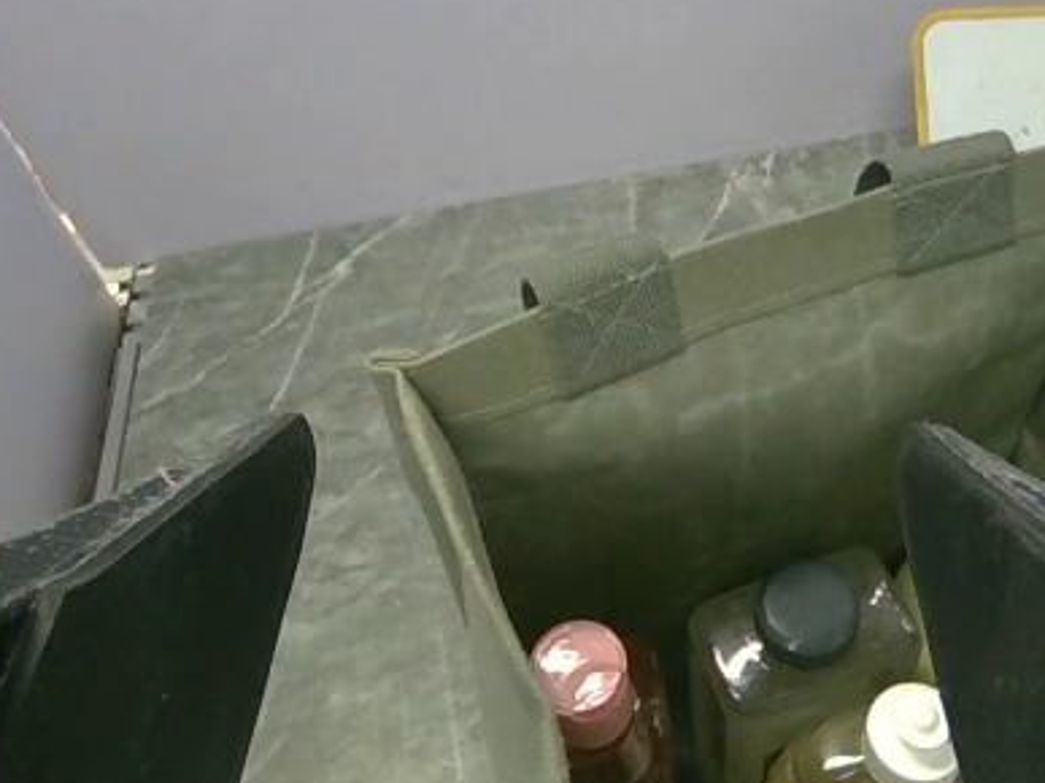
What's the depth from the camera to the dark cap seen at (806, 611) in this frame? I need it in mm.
About 351 mm

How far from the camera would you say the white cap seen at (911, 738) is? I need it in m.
About 0.319 m

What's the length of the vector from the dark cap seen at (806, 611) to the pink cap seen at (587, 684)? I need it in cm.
About 8.0 cm

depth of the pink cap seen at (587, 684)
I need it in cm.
About 31.7 cm

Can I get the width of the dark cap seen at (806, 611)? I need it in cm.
About 3.4 cm

